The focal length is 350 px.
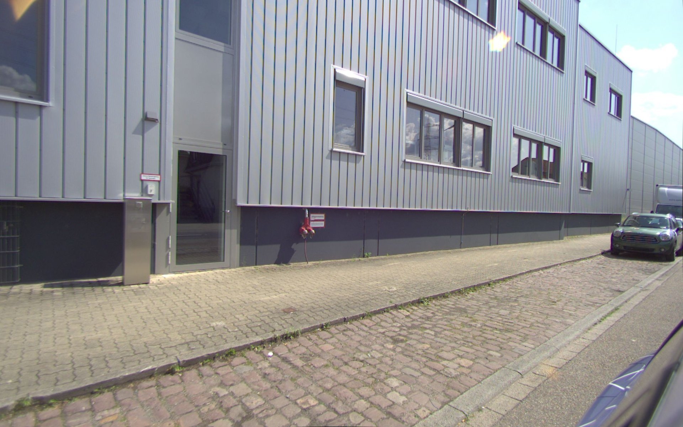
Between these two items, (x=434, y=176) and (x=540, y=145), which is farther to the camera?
(x=540, y=145)

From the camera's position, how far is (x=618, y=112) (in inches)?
910

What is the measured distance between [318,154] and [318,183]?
62cm

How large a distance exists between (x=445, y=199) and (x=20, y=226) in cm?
976

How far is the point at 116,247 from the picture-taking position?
5716 millimetres

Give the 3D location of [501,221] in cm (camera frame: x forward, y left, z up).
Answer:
(1318, -613, -45)

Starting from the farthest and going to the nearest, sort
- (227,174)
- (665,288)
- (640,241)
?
(640,241), (665,288), (227,174)

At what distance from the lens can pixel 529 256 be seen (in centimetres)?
1053

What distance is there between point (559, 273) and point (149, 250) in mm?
9090

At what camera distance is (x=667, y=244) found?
38.5 feet

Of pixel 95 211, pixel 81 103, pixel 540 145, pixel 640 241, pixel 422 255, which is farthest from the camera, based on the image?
pixel 540 145

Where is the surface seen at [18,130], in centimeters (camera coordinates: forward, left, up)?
(476, 430, 103)

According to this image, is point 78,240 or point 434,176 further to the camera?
point 434,176

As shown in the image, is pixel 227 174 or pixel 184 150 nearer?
pixel 184 150

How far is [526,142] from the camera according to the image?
16964mm

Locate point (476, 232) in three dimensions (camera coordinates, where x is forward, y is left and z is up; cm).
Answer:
(1221, -482, -77)

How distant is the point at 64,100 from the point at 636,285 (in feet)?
36.6

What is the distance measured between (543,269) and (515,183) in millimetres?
5480

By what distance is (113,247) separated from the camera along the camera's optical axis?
5689mm

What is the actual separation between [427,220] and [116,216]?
793 centimetres

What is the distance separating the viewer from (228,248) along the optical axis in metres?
6.85

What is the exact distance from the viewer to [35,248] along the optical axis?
5.11 m

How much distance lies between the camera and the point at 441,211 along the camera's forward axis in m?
10.9
